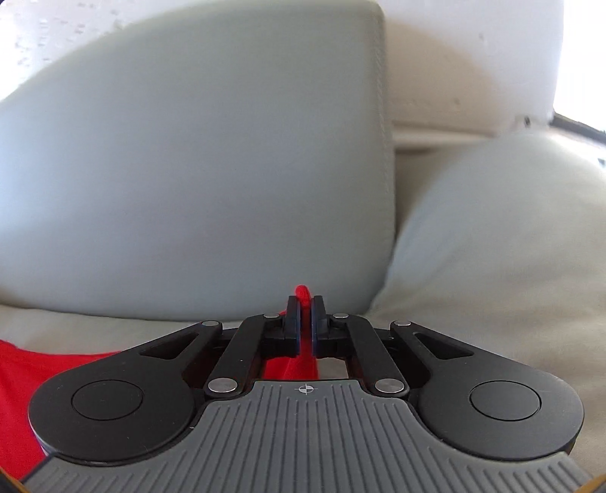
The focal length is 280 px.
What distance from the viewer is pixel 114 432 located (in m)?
0.035

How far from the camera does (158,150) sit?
0.173 m

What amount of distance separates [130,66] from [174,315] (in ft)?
0.672

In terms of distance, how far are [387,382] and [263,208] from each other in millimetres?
152

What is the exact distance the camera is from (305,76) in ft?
0.549

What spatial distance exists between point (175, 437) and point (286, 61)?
0.202 metres

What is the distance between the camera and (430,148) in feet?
0.955

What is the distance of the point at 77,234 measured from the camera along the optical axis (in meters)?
0.185

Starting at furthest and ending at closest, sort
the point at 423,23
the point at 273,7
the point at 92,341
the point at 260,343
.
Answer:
the point at 423,23
the point at 92,341
the point at 273,7
the point at 260,343

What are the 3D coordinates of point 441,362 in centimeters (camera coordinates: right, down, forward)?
(3.4, 3.2, 6.3)

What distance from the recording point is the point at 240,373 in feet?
0.200

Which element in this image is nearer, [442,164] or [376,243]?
[376,243]

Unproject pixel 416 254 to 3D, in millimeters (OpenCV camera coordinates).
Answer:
(80, 11, 202)

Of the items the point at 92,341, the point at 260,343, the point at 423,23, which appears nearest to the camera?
the point at 260,343

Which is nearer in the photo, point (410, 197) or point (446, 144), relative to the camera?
point (410, 197)

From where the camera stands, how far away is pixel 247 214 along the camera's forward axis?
0.625 feet

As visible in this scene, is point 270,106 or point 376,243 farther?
point 376,243

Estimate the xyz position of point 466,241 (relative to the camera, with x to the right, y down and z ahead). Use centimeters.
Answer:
(10.9, 0.1, 17.6)

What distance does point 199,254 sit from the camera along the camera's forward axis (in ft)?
0.643

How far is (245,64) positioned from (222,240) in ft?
0.410

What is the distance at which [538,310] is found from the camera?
11.9 centimetres

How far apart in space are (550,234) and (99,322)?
367 mm

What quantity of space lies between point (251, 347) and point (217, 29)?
0.203m
